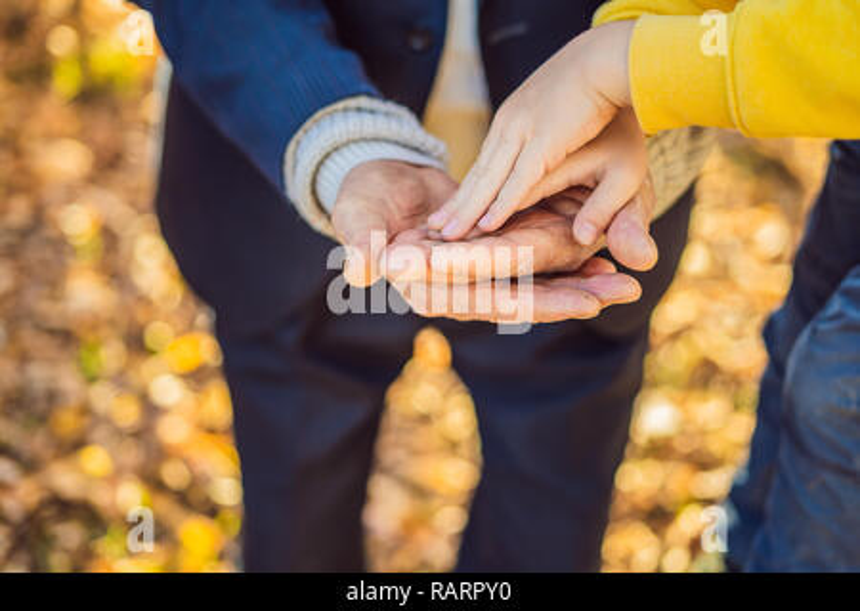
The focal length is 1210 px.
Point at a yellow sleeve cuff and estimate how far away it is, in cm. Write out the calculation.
Location: (681, 71)
Opposite edges: (675, 16), (685, 126)
Apparent size = sqrt((685 - 675)^2 + (126 - 16)^2) = 110 px
Real size: about 7.0 cm
Distance from the camera = focal length * real size / apparent size = 1210 * 7.0 / 110 = 77.0 cm
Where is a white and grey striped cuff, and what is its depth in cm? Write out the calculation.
Location: (350, 149)
Opposite edges: (285, 182), (417, 119)
Apparent size = sqrt((417 - 285)^2 + (182 - 119)^2) = 146 px
Real size: about 10.3 cm
Distance from the camera = focal length * real size / apparent size = 1210 * 10.3 / 146 = 85.4 cm
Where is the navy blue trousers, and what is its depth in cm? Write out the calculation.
Location: (516, 419)
Opposite edges: (241, 453), (631, 400)
Apparent size = sqrt((631 - 241)^2 + (453 - 400)^2) = 394 px
Real size: about 34.4 cm
Distance from the camera = focal length * real size / apparent size = 1210 * 34.4 / 394 = 105.6 cm
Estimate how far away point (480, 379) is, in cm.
106.1
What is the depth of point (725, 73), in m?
0.744
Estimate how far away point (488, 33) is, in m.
0.872
